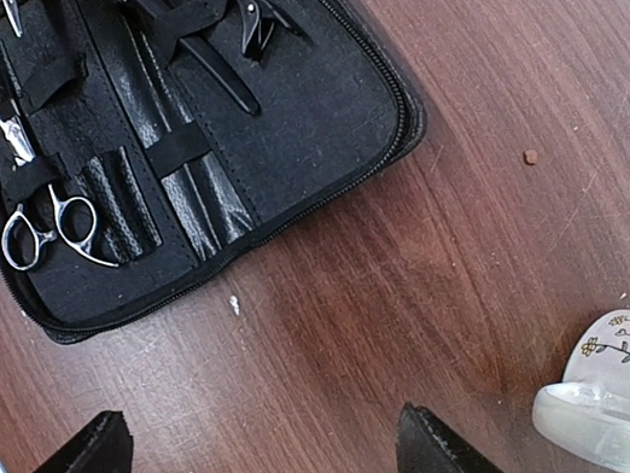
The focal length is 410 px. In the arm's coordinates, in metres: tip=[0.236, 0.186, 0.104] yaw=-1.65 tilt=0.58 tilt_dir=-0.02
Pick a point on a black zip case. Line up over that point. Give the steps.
Black zip case: pixel (196, 86)
Spot straight below the gripper: (271, 363)
Offset right in the picture ≈ -0.032 m
Offset up in the picture ≈ 0.131 m
Picture right, in the arm's axes = (cos(yaw), sin(yaw)) = (cos(-1.65), sin(-1.65)) = (-0.079, -0.997)
Picture up, in the arm's axes = (-sin(yaw), cos(yaw)) = (0.997, -0.079)
Move = offset right × picture right + offset up × picture up = -0.032 × (-0.079, -0.997) + 0.131 × (0.997, -0.079) = (0.133, 0.022) m
Target = tip + move = (0.236, 0.186) + (0.133, 0.022) = (0.369, 0.208) m
Length of the move = √(0.133² + 0.022²) = 0.135 m
Lined up before moving (within 0.02 m)? 0.135 ≥ 0.02, so no
